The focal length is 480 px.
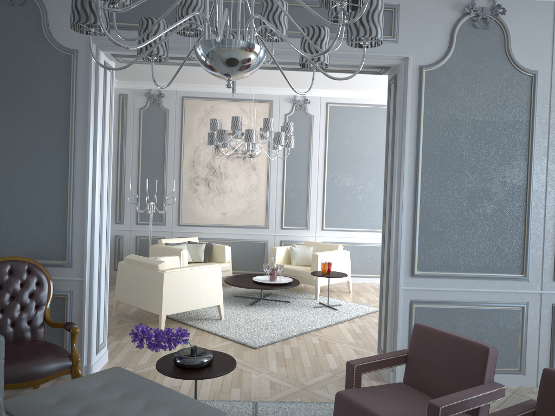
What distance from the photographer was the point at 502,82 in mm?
3286

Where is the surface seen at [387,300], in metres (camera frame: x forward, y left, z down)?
(3.37, -0.77, 0.71)

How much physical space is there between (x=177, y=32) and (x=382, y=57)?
175cm

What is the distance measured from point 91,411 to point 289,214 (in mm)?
5058

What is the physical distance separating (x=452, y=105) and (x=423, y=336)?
1.63m

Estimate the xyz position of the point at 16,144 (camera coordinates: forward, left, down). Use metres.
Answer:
(3.17, 1.72, -0.36)

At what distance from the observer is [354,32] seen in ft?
4.96

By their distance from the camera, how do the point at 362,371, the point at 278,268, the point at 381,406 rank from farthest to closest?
the point at 278,268 > the point at 362,371 > the point at 381,406

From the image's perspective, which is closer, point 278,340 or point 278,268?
point 278,340

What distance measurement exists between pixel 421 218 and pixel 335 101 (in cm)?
392

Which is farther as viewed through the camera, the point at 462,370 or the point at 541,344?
the point at 541,344

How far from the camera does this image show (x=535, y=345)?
3.33 m

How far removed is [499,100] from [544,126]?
0.36 metres

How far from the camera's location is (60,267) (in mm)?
3206

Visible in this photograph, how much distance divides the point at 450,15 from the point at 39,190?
2997 mm

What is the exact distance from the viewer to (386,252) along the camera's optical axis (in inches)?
136

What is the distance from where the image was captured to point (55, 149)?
3183 millimetres

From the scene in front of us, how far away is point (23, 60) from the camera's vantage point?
3.16m

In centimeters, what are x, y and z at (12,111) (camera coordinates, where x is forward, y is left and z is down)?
(317, 175, -58)

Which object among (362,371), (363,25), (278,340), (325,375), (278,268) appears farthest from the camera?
(278,268)

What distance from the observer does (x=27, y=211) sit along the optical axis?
3185mm

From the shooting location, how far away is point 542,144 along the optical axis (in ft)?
10.8

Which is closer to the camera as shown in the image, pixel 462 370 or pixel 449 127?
pixel 462 370
